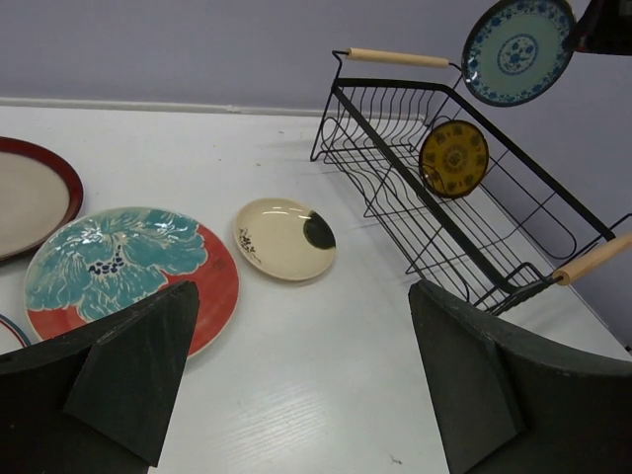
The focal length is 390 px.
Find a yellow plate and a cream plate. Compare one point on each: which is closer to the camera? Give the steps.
Yellow plate: pixel (455, 152), depth ≈ 73.1 cm
Cream plate: pixel (281, 236), depth ≈ 56.5 cm
Comparison: 56.5 < 73.1
Answer: cream plate
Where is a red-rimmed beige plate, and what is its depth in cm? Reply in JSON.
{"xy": [40, 187], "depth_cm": 46.7}
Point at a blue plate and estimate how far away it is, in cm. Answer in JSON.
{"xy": [514, 58], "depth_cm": 52.4}
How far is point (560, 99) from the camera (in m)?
0.753
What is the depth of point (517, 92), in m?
0.531
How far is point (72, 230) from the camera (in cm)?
43.1
